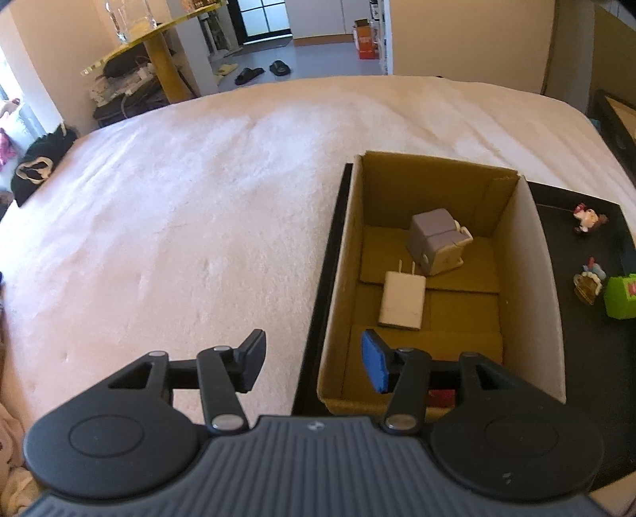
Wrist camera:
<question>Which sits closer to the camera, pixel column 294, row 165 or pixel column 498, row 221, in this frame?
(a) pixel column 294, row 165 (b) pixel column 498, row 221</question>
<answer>(b) pixel column 498, row 221</answer>
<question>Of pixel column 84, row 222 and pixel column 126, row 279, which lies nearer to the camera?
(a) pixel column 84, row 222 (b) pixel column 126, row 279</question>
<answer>(b) pixel column 126, row 279</answer>
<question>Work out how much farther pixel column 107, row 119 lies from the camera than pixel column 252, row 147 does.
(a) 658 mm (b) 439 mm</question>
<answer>(a) 658 mm</answer>
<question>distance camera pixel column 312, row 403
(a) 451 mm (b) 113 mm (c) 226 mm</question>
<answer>(c) 226 mm</answer>
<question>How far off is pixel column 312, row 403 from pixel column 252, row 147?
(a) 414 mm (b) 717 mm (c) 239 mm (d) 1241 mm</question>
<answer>(a) 414 mm</answer>
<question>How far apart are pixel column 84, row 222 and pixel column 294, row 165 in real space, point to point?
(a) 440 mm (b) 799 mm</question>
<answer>(a) 440 mm</answer>
